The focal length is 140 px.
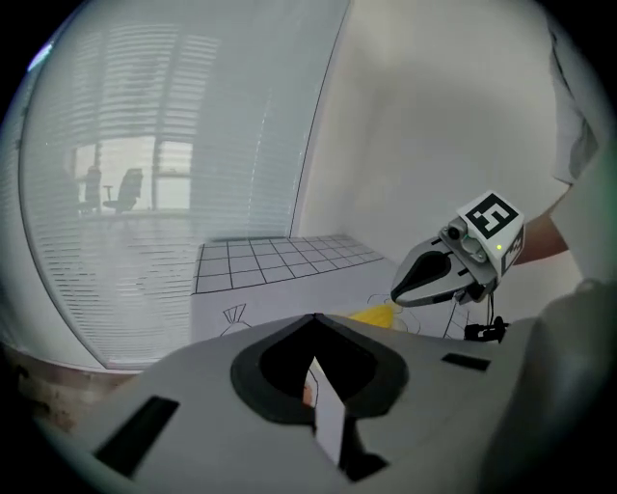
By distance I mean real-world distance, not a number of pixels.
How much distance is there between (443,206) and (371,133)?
17.41 inches

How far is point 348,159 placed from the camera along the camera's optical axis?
53.8 cm

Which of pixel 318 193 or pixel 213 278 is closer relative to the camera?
pixel 213 278

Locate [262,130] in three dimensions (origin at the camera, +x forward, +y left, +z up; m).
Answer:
(0.350, 0.138, 0.334)

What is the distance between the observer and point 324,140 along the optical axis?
0.455 meters

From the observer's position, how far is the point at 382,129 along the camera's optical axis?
493mm

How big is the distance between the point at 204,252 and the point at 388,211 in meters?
0.640

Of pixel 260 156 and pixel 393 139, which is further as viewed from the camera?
pixel 393 139

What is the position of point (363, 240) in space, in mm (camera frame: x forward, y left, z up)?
(627, -242, 18)

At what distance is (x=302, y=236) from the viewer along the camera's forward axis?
1.878 ft

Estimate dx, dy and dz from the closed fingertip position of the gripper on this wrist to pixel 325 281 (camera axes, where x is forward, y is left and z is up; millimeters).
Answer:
(231, -29, -34)

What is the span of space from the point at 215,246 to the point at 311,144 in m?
0.452

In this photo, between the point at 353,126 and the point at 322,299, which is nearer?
the point at 322,299

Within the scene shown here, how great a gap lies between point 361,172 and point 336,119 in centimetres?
24.8

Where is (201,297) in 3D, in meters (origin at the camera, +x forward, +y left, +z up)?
(0.213, 0.191, -0.093)

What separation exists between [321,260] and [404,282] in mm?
282

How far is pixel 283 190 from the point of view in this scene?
473 millimetres

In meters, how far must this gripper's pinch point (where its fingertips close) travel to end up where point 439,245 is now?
0.194

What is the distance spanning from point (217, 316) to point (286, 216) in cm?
39.7

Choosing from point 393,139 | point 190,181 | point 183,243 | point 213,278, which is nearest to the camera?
point 213,278

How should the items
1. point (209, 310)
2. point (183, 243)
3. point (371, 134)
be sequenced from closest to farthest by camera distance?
point (209, 310) → point (183, 243) → point (371, 134)

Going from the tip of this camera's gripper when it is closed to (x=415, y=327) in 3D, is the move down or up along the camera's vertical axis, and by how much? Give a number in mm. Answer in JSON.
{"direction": "down", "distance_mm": 114}

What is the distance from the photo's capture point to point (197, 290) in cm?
22.3

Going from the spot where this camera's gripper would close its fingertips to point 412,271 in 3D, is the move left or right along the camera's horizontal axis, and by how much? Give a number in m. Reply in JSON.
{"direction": "right", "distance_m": 0.131}

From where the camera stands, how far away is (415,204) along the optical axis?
44.8 centimetres

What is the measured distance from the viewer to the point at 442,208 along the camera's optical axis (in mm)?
378

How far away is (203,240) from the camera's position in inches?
15.42
